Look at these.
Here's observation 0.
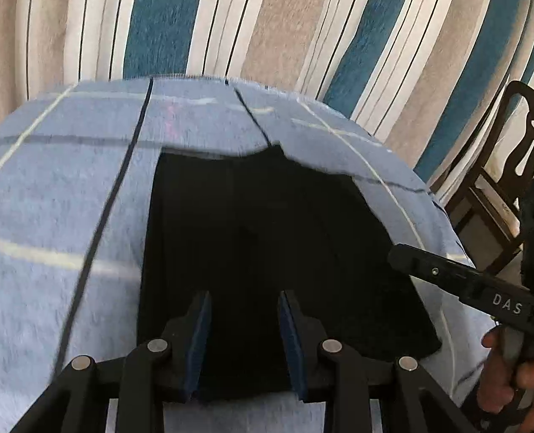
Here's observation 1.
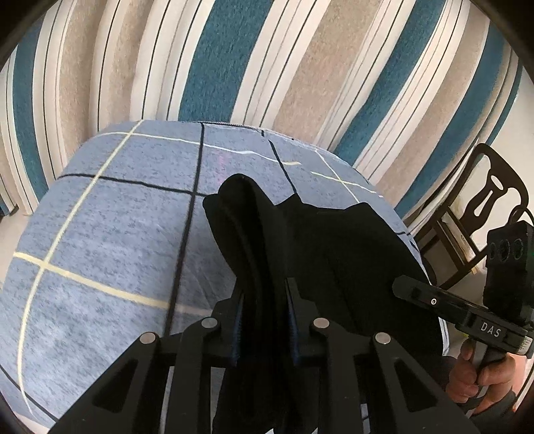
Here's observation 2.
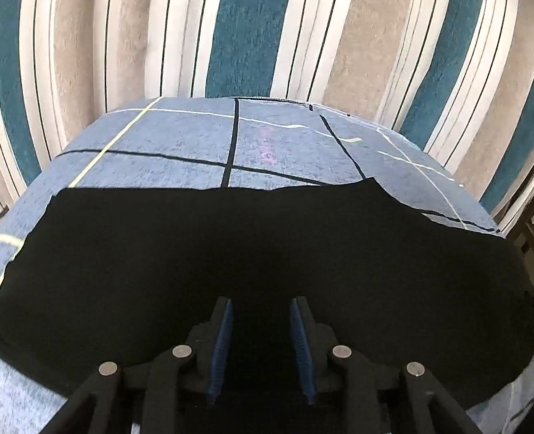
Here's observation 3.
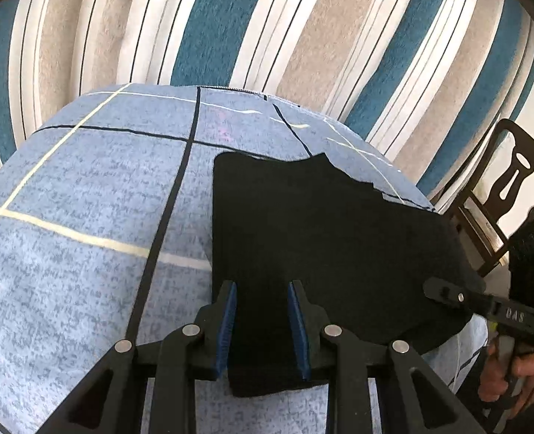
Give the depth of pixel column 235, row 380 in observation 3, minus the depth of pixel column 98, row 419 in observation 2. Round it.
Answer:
2 inches
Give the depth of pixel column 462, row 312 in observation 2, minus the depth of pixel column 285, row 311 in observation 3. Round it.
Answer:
1 inch
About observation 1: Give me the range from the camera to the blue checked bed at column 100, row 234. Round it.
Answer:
7 inches
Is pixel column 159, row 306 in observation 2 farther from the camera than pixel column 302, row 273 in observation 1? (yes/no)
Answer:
no
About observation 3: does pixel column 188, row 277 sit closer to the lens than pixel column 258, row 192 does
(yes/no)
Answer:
yes
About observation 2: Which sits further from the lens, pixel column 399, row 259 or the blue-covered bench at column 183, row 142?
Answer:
the blue-covered bench at column 183, row 142
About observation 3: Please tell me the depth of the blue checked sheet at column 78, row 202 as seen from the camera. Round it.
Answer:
5 inches
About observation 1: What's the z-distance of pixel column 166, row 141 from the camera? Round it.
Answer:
13 inches
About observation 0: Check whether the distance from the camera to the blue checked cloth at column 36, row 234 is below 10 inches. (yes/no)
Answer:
yes
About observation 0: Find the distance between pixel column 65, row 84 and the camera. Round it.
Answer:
15 inches
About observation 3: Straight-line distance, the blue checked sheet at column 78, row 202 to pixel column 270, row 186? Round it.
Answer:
6 inches
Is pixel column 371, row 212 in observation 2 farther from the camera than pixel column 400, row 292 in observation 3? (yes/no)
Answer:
yes
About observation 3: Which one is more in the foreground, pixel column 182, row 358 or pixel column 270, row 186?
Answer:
pixel column 182, row 358
